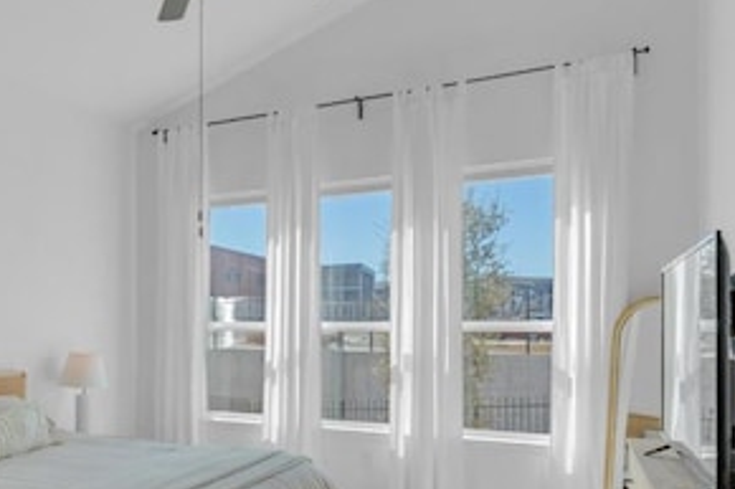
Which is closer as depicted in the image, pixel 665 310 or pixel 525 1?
pixel 665 310

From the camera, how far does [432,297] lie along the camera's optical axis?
15.3 feet

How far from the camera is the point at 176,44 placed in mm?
4661

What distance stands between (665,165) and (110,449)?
3.41 metres

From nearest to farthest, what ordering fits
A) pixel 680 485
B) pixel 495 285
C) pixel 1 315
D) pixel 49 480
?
pixel 680 485 → pixel 49 480 → pixel 1 315 → pixel 495 285

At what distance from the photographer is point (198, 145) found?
17.2 feet

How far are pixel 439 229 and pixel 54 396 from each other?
9.13ft

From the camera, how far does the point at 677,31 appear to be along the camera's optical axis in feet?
15.1

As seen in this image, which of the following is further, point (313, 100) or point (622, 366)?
point (313, 100)

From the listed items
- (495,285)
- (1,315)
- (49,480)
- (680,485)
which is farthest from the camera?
(495,285)

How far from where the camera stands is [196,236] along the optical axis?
17.1 feet

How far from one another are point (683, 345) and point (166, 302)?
150 inches

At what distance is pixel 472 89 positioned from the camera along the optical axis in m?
4.84

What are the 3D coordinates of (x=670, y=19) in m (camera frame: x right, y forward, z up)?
(1.58, 4.62, 1.22)

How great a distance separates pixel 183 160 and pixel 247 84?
72cm

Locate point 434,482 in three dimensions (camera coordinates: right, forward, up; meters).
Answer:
(0.38, 4.56, -1.49)

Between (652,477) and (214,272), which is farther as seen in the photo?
(214,272)

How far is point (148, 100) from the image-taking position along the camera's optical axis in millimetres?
5222

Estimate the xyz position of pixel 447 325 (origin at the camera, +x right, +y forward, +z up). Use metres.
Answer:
(0.44, 4.63, -0.52)

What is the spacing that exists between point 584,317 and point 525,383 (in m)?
0.55

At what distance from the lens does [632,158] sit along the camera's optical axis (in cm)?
454

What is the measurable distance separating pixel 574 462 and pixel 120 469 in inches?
105

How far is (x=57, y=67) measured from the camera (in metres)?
4.37
